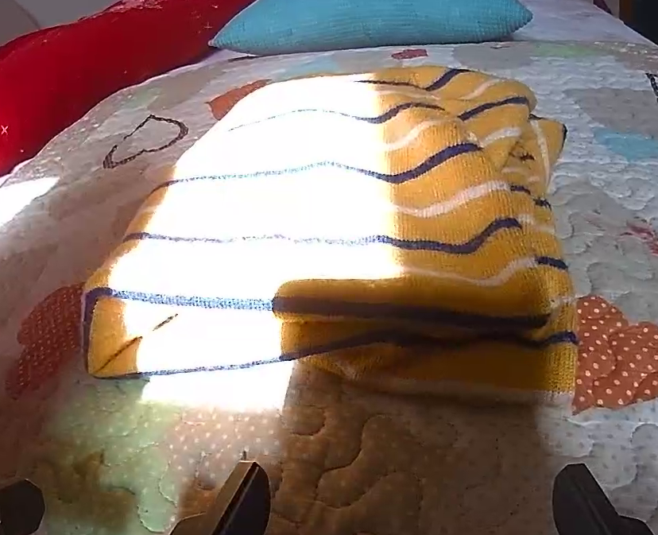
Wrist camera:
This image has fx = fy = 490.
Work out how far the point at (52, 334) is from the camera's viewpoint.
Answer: About 10.0 in.
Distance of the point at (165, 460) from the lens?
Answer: About 6.5 in.
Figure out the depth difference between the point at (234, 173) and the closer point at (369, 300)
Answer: About 2.7 in.
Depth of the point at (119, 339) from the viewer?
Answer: About 7.4 in.
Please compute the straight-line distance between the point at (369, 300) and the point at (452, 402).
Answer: About 1.9 in.
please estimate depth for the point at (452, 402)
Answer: About 6.4 in.
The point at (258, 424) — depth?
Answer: About 6.8 in.
